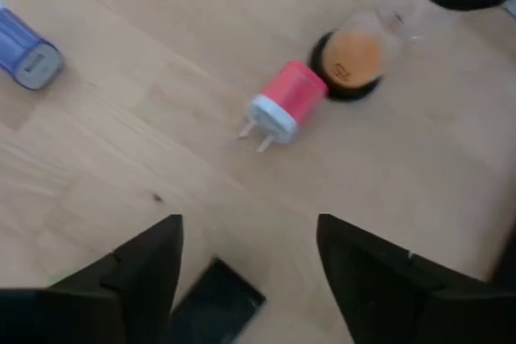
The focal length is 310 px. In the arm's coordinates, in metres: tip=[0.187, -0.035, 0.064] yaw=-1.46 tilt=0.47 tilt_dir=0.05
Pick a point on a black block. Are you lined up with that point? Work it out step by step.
Black block: at (213, 308)
Where the gripper would land: (232, 217)
Gap right in the image: about -0.011 m
Gap up in the image: about -0.049 m
Image right, in the arm's axes = (cos(yaw), sin(yaw)) = (cos(-1.46), sin(-1.46)) = (0.111, -0.994)
Image up, in the arm's axes = (-sin(yaw), cos(yaw)) = (0.994, 0.111)
Move = gap right * image right + gap up * image up = -0.011 * (0.111, -0.994) + (-0.049) * (0.994, 0.111) = (-0.050, 0.005) m
New position = tip + move = (0.187, -0.035) + (-0.050, 0.005) = (0.137, -0.030) m
Length of the move = sqrt((-0.050)^2 + 0.005^2) = 0.050 m
Lined up (within 0.02 m)? 0.050 >= 0.02, so no
